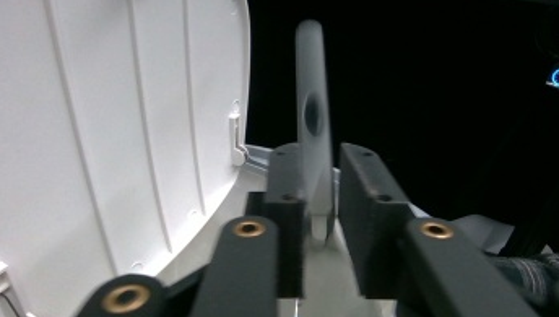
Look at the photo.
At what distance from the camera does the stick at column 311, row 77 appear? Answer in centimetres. It's 11.8 centimetres away.
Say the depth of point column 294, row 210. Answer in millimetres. That's 78 millimetres.
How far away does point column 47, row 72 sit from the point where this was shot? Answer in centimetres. 11.1 centimetres.
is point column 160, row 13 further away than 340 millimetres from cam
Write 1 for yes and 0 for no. 0
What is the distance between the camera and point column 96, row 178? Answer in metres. Its depth is about 0.140 metres.
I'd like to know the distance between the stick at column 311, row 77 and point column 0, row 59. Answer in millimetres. 90 millimetres or so.
